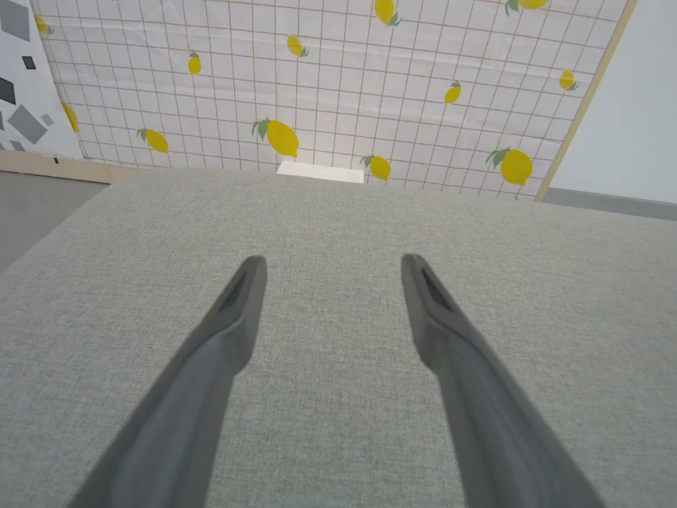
[request] Which is more close to camera, pixel <668, 472> or the lemon-print grid backdrop at <328, 84>?
[reply] pixel <668, 472>
[request] What distance separates pixel <528, 210> from the camera in centimeters?
[reply] 38.1cm
[request] Pixel <636, 32> farther than pixel <350, 34> by in centimeters?
[reply] 11.7cm
[request] How far away does pixel <328, 136> sit from the point where this was shot in centimeters?
[reply] 86.0cm
[request] Depth to pixel <59, 267>, please. (in centimeters)
[reply] 25.4cm
